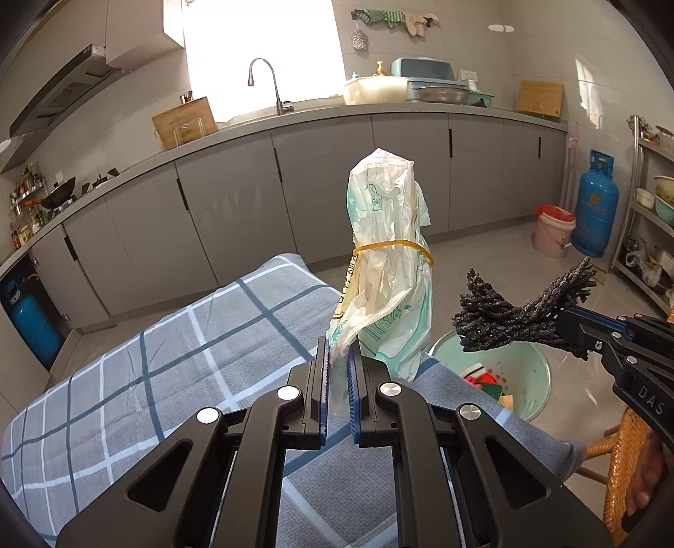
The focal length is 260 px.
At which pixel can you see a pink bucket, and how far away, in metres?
[552,232], 1.029 metres

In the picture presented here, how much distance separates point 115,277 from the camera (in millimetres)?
1025

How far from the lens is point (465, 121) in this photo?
3.320 feet

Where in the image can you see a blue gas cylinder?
(594, 207)

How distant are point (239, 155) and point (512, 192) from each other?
5.050ft

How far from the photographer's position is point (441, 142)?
106.0cm

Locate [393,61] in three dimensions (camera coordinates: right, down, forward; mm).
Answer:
(356, -1285, 1141)

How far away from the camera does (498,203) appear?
4.334ft

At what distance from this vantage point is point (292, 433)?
66 mm

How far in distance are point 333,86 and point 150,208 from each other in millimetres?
1238

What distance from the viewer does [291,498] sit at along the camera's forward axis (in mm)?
160

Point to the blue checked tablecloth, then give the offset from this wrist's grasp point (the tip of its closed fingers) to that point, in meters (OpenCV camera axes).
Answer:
[190, 350], offset (-0.203, 0.070, 0.186)

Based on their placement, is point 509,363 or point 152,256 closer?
point 509,363

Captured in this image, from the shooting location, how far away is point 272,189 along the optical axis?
1.03 m

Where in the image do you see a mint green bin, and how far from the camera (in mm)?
(531, 375), 334 mm

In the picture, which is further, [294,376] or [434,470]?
[294,376]

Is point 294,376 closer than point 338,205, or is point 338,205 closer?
point 294,376

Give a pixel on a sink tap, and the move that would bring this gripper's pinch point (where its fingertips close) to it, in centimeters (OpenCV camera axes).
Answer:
(280, 107), offset (-29.3, -94.8, 105.3)

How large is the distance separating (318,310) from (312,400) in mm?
280

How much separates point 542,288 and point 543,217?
1.338ft

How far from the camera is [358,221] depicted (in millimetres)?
144

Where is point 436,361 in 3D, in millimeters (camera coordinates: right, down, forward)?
(113, 95, 264)

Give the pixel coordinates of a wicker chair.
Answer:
(624, 464)
